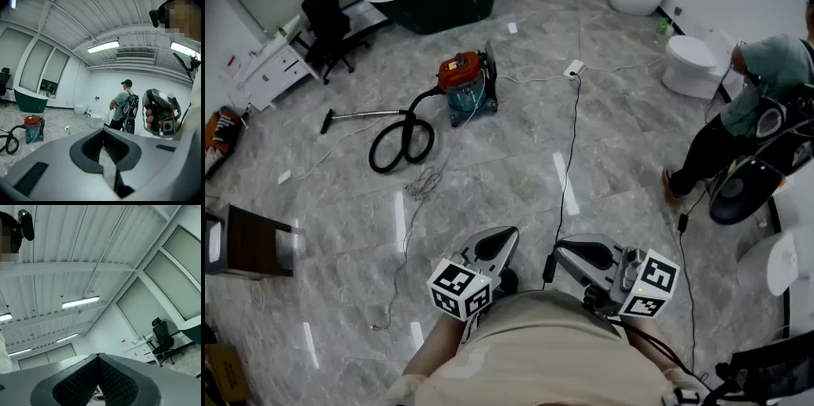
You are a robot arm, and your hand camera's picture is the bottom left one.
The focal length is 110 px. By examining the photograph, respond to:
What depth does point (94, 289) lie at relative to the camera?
10.888 feet

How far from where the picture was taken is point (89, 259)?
2222mm

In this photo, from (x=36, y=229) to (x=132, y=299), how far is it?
3.418m

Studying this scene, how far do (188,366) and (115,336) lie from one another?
3.310m

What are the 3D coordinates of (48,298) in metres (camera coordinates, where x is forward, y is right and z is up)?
(2.580, -1.346, 0.180)

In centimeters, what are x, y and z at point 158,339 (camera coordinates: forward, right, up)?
(279.4, 167.8, -97.1)

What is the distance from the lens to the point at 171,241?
2296 mm

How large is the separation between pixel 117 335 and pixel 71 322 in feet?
7.028

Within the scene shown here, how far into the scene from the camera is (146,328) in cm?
352.9

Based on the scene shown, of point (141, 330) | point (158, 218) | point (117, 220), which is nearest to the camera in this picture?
point (117, 220)

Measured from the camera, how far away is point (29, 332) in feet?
11.609

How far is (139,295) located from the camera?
349.0cm

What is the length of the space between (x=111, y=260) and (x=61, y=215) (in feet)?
5.441

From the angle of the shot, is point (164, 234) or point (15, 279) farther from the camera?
point (164, 234)

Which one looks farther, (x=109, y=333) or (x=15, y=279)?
(x=109, y=333)

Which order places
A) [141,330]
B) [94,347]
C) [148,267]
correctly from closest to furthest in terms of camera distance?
[148,267] → [141,330] → [94,347]

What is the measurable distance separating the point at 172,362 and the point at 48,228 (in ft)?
11.645

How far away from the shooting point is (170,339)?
8.009 ft

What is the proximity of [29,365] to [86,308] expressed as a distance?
434.7cm

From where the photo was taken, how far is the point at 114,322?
14.836 ft

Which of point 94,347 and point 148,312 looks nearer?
point 148,312

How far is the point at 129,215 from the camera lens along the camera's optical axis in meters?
1.676

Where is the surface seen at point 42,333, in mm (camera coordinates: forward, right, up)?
(4122, -2480, -1211)
